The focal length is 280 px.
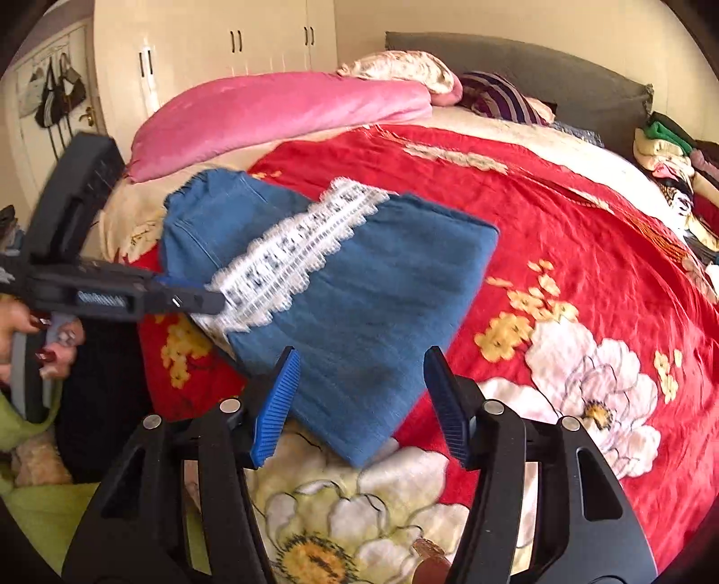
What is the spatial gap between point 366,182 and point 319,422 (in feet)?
0.994

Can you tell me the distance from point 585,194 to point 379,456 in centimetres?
53.8

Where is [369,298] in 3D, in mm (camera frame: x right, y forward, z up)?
(7, 181, -7)

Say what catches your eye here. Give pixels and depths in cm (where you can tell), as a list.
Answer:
- red floral bedspread (584, 252): 24.3 cm
- white lace band (288, 258)

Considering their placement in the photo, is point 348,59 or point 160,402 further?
point 348,59

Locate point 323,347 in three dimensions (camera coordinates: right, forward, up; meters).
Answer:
(-0.021, 0.159, -0.035)

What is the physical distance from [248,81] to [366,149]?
651mm

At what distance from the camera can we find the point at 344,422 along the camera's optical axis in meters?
0.123

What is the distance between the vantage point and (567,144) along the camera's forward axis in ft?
2.656

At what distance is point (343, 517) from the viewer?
0.101 meters

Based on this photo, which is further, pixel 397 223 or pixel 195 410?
pixel 397 223

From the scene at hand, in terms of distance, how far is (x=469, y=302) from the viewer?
177mm

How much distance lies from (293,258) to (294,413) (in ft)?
0.379

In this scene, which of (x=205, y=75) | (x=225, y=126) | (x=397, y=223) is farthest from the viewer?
(x=205, y=75)

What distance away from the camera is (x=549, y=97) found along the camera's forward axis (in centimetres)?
117.7

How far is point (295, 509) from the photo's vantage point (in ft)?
0.345

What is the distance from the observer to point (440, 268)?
19.3cm

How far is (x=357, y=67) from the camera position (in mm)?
975
